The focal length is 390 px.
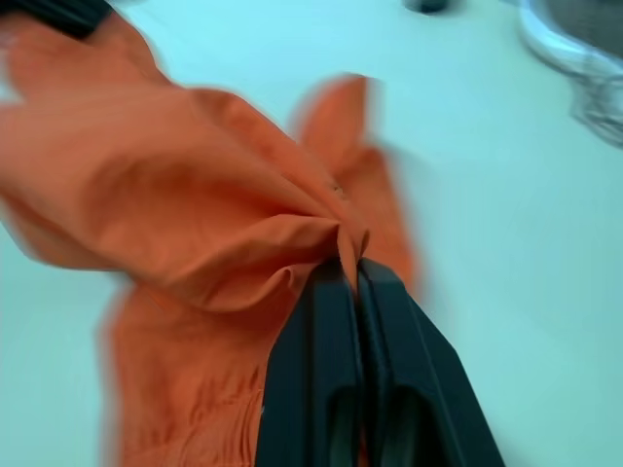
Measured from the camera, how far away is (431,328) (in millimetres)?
69

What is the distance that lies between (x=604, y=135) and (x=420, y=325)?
0.41 meters

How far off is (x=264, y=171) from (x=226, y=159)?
0.01m

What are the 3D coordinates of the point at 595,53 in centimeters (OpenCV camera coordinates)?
(28.4, -17.7, 37.5)

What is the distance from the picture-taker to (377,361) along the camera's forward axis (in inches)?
2.53

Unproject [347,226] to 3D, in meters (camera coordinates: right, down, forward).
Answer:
(0.009, -0.002, 0.091)

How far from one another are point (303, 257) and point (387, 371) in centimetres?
3.9

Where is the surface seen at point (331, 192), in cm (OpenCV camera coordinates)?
(0.7, -1.1, 10.4)

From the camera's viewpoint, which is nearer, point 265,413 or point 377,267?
point 265,413

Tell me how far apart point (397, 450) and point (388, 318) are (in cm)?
2.2

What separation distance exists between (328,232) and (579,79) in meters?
0.43

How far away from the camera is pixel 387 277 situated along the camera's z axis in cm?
7.9

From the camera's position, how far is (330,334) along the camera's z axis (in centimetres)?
6.6

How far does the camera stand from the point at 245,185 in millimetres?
104

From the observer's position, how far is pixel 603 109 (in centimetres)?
36.5

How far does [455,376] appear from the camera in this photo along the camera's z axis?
63 mm

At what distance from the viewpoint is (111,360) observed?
0.610 feet

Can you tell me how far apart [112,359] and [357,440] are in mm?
163

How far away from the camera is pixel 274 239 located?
0.309 feet
